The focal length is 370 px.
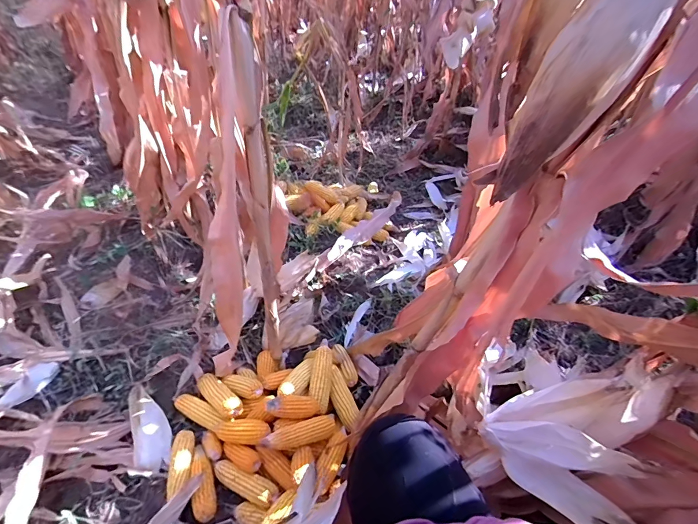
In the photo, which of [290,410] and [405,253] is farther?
[405,253]

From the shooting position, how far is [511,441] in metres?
0.614

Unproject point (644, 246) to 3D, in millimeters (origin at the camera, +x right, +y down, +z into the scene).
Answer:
(1193, -64, 1503)

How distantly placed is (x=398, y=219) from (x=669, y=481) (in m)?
1.417

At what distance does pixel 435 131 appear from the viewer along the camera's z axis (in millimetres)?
2131

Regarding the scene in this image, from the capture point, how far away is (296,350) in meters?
1.150

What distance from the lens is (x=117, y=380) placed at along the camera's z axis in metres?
1.086

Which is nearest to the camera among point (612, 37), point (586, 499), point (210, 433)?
point (612, 37)

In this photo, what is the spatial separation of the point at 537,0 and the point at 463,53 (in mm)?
1649

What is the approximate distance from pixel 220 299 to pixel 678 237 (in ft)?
5.356

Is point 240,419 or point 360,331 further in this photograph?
point 360,331

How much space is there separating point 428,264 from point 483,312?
0.907 meters

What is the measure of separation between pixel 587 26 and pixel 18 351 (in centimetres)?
156.2

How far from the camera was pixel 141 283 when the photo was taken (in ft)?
4.316

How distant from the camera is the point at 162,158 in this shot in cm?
113.7

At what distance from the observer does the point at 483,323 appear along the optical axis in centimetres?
48.0

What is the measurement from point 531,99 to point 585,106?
1.44 inches

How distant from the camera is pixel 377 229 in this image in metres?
1.560

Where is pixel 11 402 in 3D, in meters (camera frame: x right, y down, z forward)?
(-0.935, 0.388, 1.032)

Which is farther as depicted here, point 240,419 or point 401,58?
point 401,58

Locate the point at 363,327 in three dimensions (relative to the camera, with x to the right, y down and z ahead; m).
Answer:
(0.043, 0.199, 1.131)

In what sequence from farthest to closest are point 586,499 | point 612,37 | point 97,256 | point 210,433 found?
1. point 97,256
2. point 210,433
3. point 586,499
4. point 612,37

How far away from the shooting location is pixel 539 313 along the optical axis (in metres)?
1.112
